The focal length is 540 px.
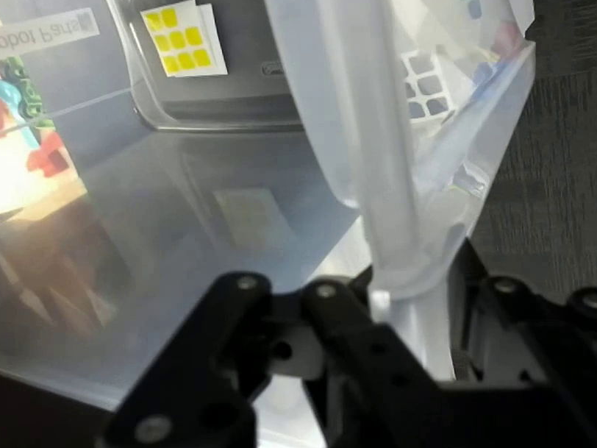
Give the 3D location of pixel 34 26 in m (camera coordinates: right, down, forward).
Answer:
(-0.205, -0.154, 0.429)

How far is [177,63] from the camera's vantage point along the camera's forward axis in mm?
452

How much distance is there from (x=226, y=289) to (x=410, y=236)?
4.9 cm

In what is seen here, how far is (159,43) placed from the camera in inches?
17.74

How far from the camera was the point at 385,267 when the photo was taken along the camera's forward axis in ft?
0.444

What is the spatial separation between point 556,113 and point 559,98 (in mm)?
37

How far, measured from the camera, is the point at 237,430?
87mm

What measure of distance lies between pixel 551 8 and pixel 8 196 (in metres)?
1.150

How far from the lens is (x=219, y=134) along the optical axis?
46.6 cm

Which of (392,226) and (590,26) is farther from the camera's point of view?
(590,26)

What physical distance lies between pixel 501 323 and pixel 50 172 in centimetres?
42.4

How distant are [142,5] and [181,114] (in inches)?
3.66

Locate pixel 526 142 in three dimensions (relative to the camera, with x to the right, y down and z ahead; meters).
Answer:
(0.573, -0.205, 1.319)

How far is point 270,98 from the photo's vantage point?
1.394 ft

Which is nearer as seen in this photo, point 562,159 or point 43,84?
point 43,84

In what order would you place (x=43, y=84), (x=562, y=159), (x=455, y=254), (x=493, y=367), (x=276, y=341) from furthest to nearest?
(x=562, y=159), (x=43, y=84), (x=455, y=254), (x=493, y=367), (x=276, y=341)

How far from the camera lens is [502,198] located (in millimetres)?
1431

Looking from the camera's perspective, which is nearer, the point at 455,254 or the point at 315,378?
the point at 315,378

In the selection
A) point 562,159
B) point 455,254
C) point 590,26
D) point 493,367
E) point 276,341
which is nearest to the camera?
point 276,341

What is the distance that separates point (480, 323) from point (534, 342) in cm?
3.7

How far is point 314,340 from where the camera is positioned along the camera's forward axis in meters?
0.116

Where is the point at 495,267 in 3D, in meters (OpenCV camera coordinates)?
(0.575, 0.126, 1.545)

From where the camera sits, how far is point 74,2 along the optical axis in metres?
0.443
